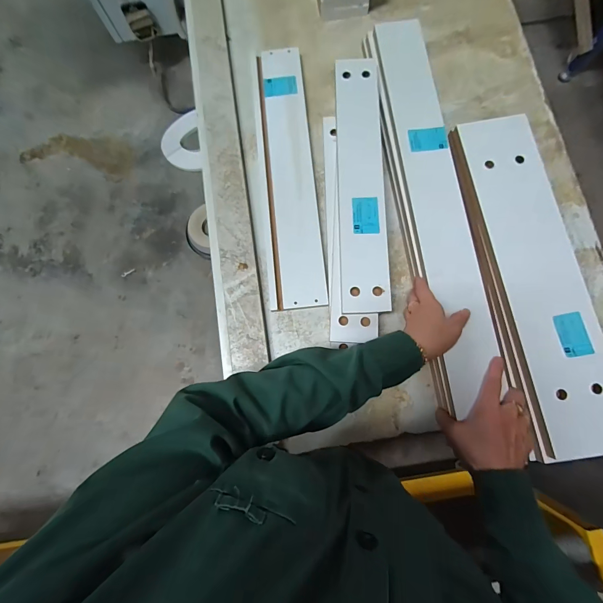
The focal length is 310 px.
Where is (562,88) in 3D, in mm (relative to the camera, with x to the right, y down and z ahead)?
(1351, -1105, 1595)

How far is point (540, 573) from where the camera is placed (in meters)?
0.306

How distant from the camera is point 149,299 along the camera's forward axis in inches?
58.80

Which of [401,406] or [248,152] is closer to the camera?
[401,406]

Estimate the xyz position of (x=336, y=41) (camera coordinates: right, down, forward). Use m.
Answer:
(0.068, -0.507, 0.600)

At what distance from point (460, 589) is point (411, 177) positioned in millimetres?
498

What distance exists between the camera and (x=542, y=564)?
1.017 ft

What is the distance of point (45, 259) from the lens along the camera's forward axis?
1.563 meters

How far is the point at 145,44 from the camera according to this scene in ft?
5.330

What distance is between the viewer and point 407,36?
1.715 feet

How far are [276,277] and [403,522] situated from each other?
0.354 metres

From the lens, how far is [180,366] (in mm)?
1399

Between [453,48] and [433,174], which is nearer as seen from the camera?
[433,174]

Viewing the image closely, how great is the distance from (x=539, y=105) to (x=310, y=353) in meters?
0.618

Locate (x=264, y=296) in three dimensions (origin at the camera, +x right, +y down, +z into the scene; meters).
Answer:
(-0.061, -0.008, 0.510)

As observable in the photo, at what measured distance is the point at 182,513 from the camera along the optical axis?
19.6cm

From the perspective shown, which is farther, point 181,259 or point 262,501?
point 181,259

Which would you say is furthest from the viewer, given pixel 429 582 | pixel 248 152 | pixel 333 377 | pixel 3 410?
pixel 3 410

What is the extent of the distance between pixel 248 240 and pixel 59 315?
148.2 centimetres

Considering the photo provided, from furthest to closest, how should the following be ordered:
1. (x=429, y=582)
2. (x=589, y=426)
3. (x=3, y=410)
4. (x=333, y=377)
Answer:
(x=3, y=410), (x=589, y=426), (x=333, y=377), (x=429, y=582)

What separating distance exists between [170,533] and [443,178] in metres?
0.539

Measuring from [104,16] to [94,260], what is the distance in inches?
43.66

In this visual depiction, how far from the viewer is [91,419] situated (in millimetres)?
1481
